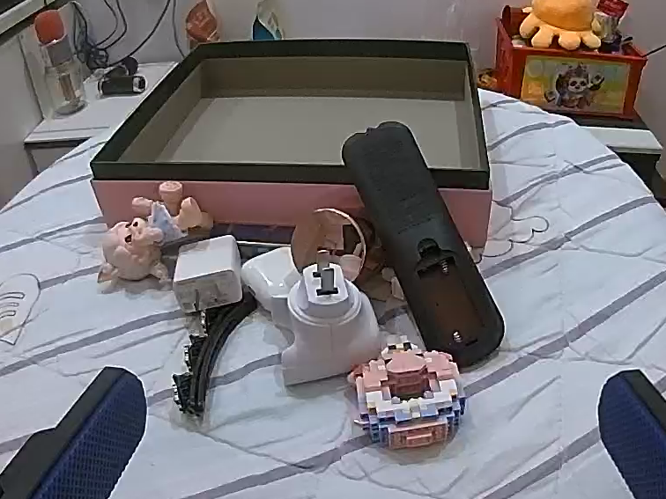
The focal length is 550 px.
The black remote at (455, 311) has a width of 4.3cm.
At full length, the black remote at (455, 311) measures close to 15.2cm.
